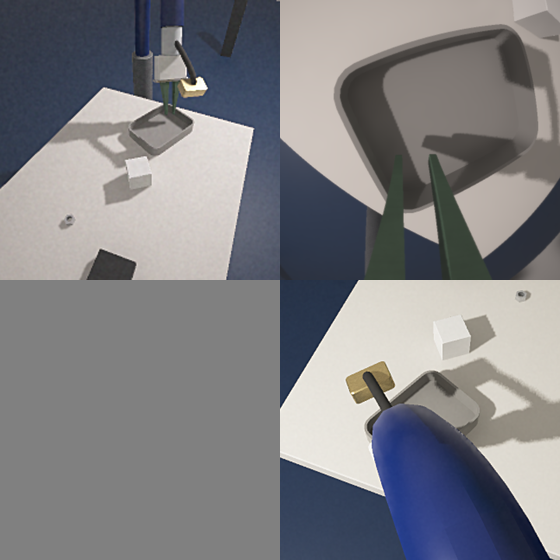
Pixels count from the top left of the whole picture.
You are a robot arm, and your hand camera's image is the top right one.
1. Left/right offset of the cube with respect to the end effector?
0.133 metres right
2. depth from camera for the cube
around 0.097 metres
